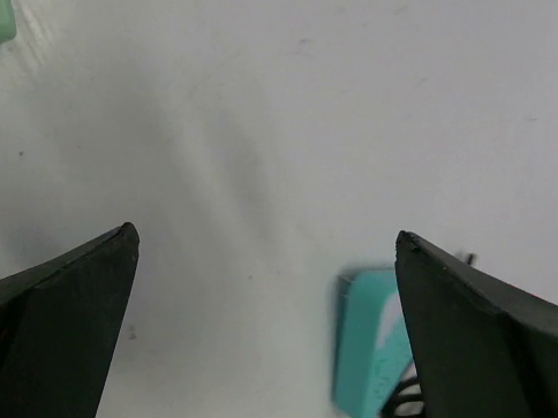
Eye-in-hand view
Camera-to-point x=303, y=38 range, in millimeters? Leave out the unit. 294
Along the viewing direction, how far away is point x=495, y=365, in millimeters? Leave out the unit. 80
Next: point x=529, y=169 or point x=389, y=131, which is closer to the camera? point x=389, y=131
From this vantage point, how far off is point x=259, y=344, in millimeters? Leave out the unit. 330
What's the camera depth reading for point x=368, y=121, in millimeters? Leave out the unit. 348
